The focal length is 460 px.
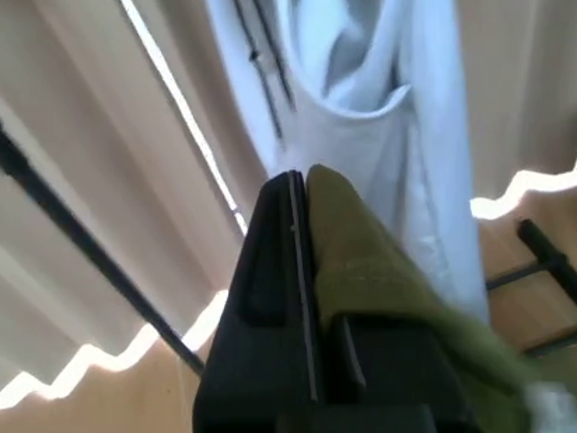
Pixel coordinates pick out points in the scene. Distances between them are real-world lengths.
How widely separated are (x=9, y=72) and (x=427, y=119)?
2.006ft

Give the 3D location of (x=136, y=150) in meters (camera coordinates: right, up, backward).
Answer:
(-0.273, 0.117, -0.800)

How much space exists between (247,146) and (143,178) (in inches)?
8.37

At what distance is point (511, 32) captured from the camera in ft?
2.64

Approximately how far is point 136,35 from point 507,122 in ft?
2.41

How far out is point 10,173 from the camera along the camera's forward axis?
1.382 ft

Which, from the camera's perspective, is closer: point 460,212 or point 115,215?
point 460,212

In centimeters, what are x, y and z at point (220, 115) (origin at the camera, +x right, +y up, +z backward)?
(-11.3, 16.4, -73.5)

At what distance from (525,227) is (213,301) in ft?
2.49

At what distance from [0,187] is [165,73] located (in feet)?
1.17

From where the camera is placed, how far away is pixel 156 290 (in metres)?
1.00

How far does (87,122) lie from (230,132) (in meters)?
0.23

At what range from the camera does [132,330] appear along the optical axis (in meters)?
1.13

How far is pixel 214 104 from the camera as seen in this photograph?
2.352ft

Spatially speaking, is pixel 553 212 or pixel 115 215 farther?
pixel 553 212

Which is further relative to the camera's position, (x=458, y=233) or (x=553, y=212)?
(x=553, y=212)

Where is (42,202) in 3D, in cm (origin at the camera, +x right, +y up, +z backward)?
(-25.4, 1.5, -45.6)

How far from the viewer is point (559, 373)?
2.902 feet

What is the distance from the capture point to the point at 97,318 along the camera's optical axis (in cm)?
106.1

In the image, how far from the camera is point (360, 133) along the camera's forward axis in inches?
9.53

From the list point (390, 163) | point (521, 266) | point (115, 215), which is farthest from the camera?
point (521, 266)

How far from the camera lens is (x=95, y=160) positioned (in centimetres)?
76.5

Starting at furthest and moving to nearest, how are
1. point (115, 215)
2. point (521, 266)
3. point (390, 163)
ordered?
point (521, 266), point (115, 215), point (390, 163)
